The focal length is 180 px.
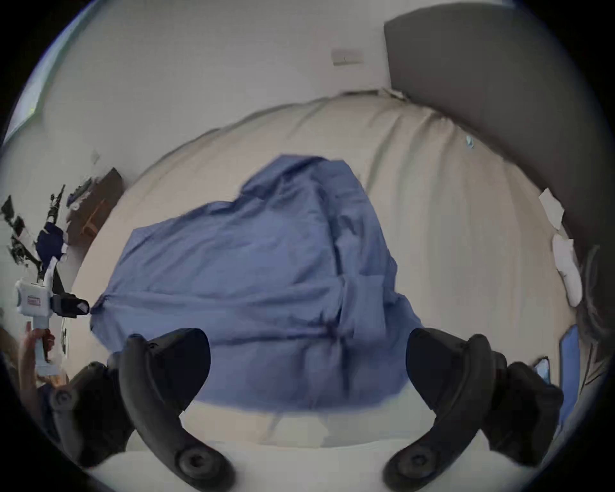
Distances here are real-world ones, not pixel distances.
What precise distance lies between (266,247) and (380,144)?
32.8 cm

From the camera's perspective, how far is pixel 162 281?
24.7 centimetres

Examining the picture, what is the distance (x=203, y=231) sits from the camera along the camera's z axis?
294mm

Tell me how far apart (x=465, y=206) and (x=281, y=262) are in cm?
28.4

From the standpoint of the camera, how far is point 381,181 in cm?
26.5

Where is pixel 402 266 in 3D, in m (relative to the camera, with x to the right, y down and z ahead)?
(0.103, 0.022, 0.180)

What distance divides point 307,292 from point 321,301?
1.8 cm

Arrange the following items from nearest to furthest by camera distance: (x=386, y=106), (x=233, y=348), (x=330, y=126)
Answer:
(x=233, y=348) < (x=330, y=126) < (x=386, y=106)

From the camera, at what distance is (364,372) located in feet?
0.43

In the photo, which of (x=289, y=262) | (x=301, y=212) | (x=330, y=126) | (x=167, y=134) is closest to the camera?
(x=289, y=262)

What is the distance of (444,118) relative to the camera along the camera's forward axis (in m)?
0.42

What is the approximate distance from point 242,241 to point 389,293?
0.20 meters

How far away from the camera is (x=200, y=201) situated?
364 millimetres

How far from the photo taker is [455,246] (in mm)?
175

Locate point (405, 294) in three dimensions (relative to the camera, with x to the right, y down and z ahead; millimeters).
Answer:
(98, 49, 163)

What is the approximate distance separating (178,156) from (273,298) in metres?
1.06

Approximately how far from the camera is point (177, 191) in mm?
452

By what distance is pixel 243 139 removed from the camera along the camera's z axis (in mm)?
580

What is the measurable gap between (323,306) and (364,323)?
44 mm

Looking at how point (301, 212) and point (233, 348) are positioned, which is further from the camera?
point (301, 212)

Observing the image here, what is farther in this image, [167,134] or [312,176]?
[167,134]

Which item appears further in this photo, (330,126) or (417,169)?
(330,126)

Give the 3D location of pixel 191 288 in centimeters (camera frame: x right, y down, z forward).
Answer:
(-16.8, 6.1, 22.4)
